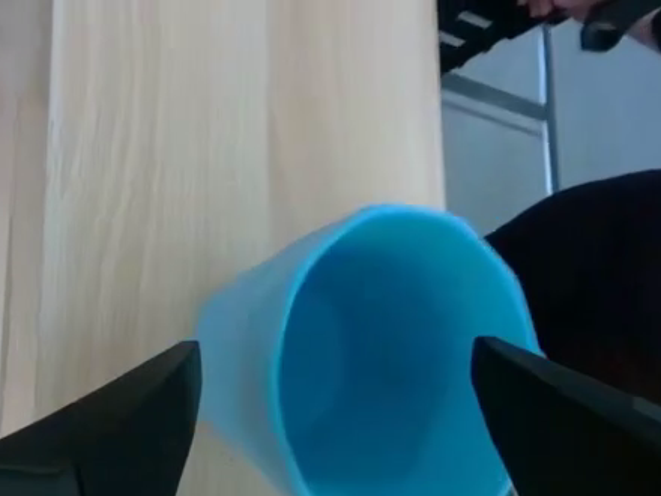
Right now, the light-blue mug is 119 mm from the gripper tips.
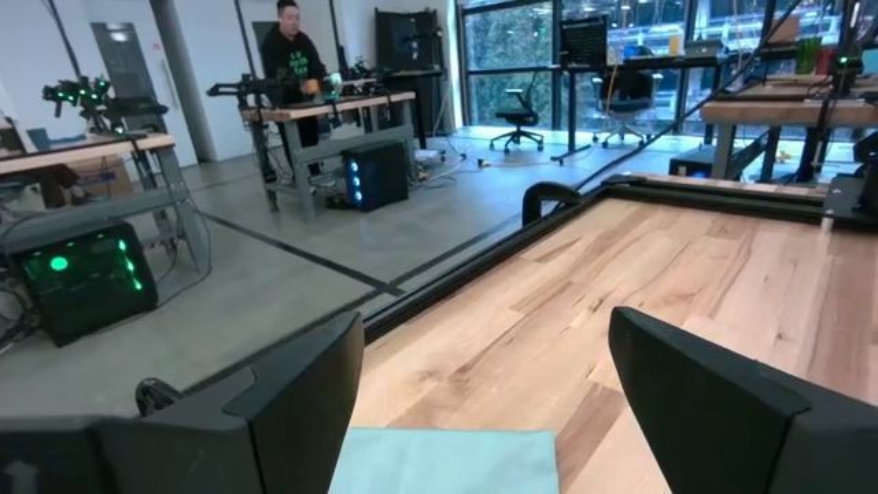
Right now, the blue cloth @ (x=394, y=461) is 228 mm from the gripper tips.
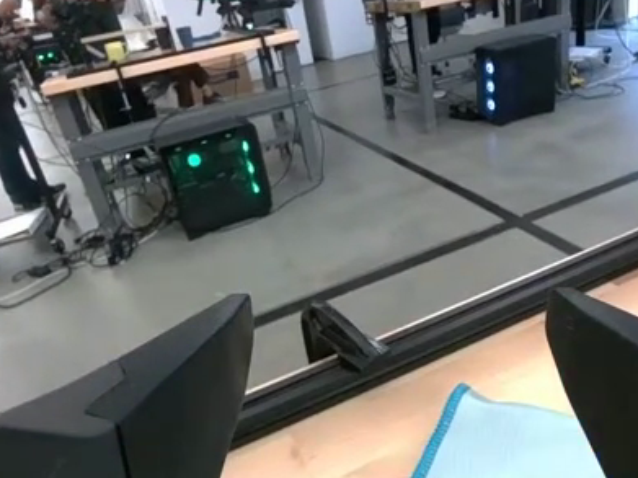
Right now, the blue cloth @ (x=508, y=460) is 209 mm from the gripper tips.
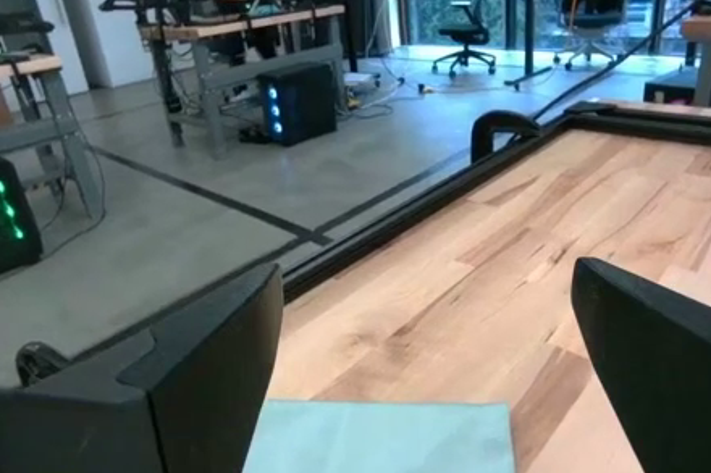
Right now, the blue cloth @ (x=319, y=438) is 229 mm from the gripper tips.
